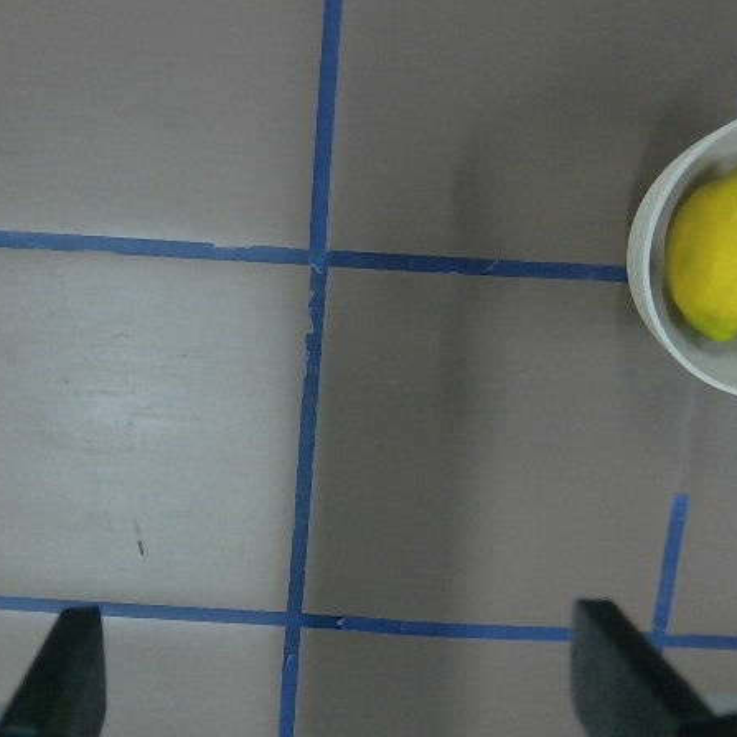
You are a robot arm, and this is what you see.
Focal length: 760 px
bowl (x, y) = (732, 370)
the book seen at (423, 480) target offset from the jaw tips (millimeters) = Book not found
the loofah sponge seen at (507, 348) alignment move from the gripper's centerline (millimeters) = No loofah sponge visible
